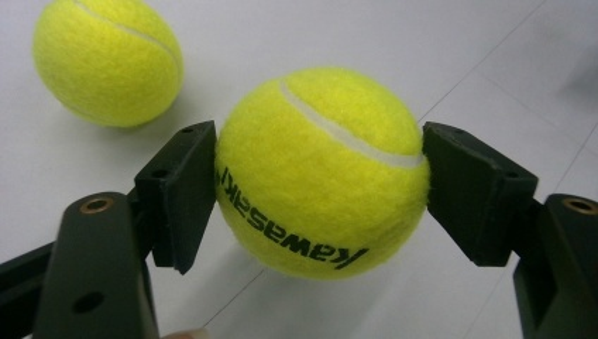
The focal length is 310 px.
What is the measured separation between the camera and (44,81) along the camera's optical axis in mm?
141

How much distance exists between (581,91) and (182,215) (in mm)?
314

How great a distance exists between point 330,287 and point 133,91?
134 millimetres

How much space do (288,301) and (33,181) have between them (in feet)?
0.482

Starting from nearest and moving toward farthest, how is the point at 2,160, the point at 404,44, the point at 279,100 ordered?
the point at 279,100 → the point at 2,160 → the point at 404,44

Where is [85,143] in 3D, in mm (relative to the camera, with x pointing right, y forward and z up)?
(-121, 172, 15)

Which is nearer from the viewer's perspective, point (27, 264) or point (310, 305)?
point (27, 264)

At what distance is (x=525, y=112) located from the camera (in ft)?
0.743

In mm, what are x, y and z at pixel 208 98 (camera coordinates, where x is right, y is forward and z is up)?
(-58, 196, 46)

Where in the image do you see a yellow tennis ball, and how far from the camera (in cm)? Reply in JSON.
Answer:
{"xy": [320, 174], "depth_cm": 8.2}

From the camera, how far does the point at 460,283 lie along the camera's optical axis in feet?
0.535

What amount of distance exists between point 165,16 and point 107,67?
115 millimetres

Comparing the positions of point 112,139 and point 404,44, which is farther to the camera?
point 404,44

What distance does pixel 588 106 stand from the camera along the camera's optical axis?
0.237m

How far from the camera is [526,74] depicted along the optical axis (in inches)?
9.65

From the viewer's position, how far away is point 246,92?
0.661 feet

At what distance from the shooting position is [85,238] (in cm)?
6.2

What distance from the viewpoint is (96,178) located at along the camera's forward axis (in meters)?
0.164
